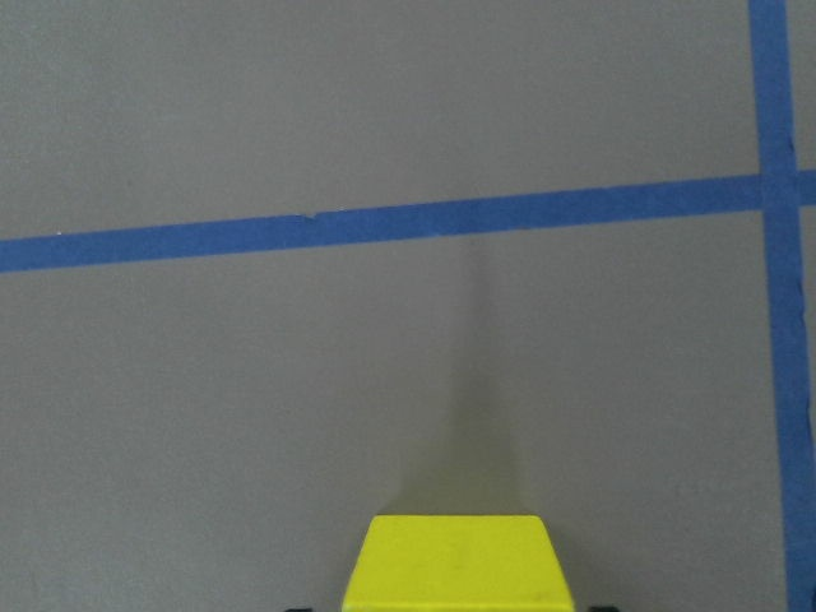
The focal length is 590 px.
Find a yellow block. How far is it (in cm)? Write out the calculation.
Position in the image: (423, 564)
Edge pixels: (357, 563), (559, 563)
Apparent size = 559 − 357 = 202 px
Actual size ≈ 4.8 cm
Distance from the camera = focal length × actual size ÷ apparent size = 590 × 4.8 ÷ 202 = 14.0 cm
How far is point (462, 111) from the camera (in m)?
0.17
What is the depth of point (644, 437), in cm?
17.0
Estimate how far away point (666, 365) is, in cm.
16.9
